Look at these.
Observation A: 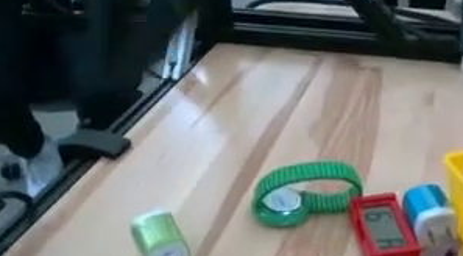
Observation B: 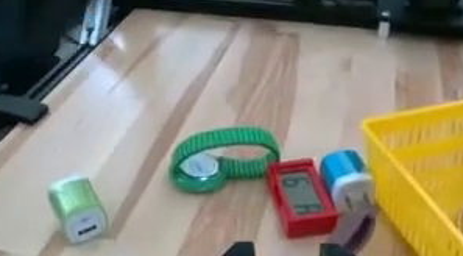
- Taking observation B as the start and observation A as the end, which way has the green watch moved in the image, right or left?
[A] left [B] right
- [B]
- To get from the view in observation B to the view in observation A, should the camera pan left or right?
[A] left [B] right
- [A]
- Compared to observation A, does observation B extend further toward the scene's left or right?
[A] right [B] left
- [A]
